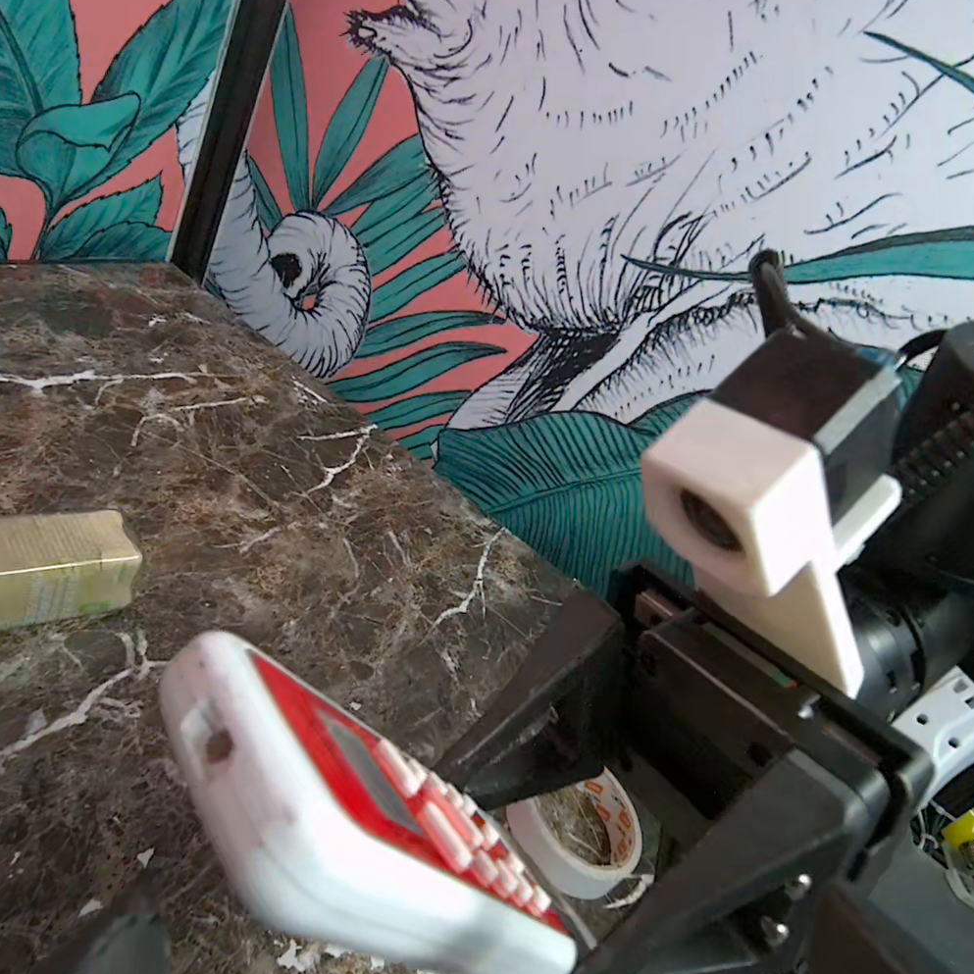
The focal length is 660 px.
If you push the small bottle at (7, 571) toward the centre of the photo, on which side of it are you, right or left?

left

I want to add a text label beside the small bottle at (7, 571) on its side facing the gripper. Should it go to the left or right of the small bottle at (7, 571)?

right

